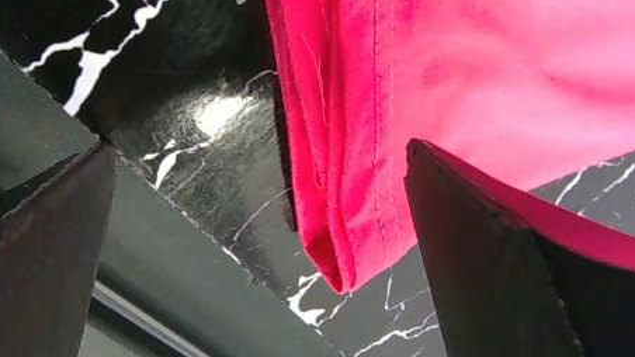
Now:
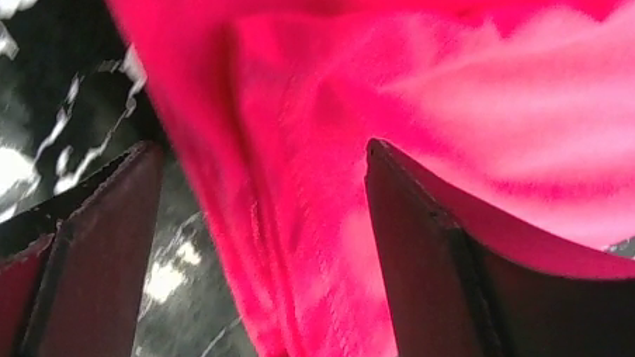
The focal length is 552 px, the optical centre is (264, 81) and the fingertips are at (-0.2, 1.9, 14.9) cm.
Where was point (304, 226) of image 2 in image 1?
[370, 93]
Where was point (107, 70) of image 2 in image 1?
out of view
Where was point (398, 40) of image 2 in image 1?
out of view
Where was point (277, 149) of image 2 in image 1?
[367, 10]
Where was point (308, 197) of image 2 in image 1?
[380, 62]
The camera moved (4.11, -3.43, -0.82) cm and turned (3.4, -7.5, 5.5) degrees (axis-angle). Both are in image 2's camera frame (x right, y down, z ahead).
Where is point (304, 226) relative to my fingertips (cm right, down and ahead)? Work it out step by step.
In image 1: (370, 93)
Lens distortion: small
Corrected for the turn = (370, 93) rotated by (-3.4, 7.5, -5.5) degrees = (450, 113)
Parallax in x = 450 - 304 = 146 px
Pixels from centre = 450 - 264 = 186 px
Depth = (focal length · move right - pixels from centre · move ahead) / parallax = (552 · 4.11 - 186 · (-0.82)) / 146 = (2268.72 - (-152.52)) / 146 = 2421.24 / 146 = 16.6 cm
Right of the camera = (x - centre x) · depth / focal length = (304 - 264) · 16.6 / 552 = 1.2 cm
Down from the camera = (y - centre y) · depth / focal length = (226 - 81) · 16.6 / 552 = 4.4 cm
Offset = (right, down, depth) - fingertips = (1.2, 4.4, 16.6) - (-0.2, 1.9, 14.9) = (1.4, 2.5, 1.7) cm
Is that point where the fingertips would close? no
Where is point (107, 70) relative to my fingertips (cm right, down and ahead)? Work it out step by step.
In image 1: out of view, so can't triangulate
Estimated depth ≈ 14.2 cm
Right of the camera = (x - centre x) · depth / focal length = (107 - 264) · 14.2 / 552 = -4.0 cm
Down from the camera = (y - centre y) · depth / focal length = (70 - 81) · 14.2 / 552 = -0.3 cm
Offset = (right, down, depth) - fingertips = (-4.0, -0.3, 14.2) - (-0.2, 1.9, 14.9) = (-3.8, -2.2, -0.7) cm
Is that point where the fingertips would close? no
